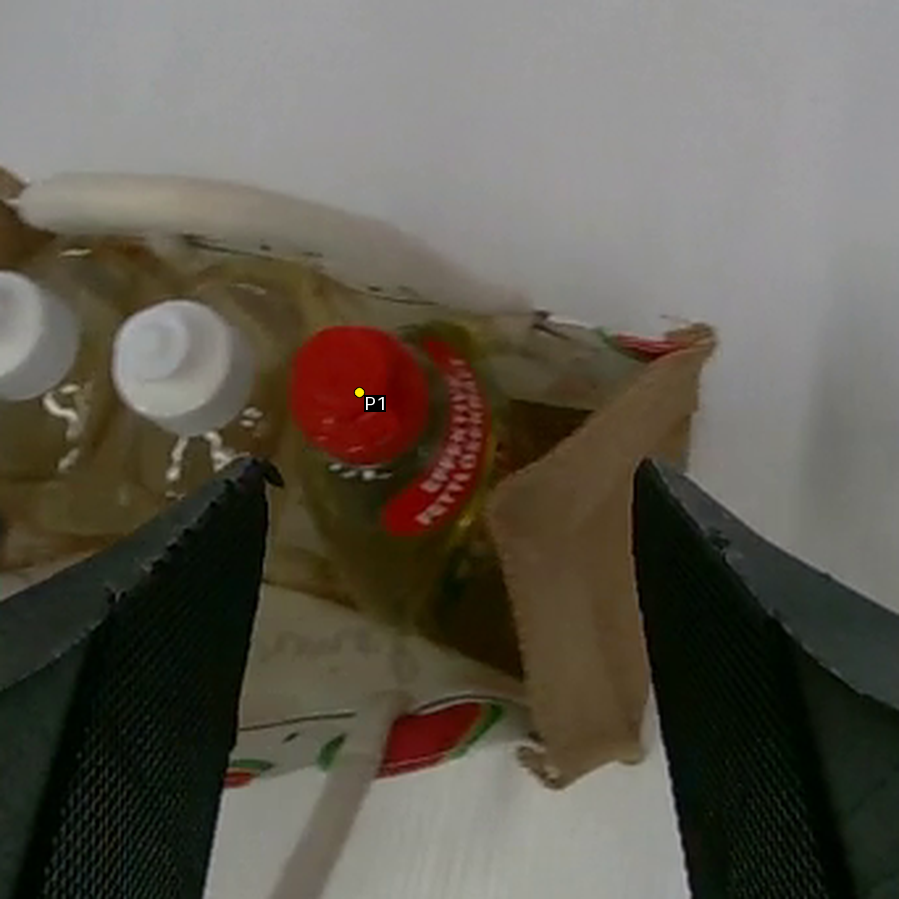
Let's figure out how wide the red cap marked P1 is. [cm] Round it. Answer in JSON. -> {"answer_cm": 3}
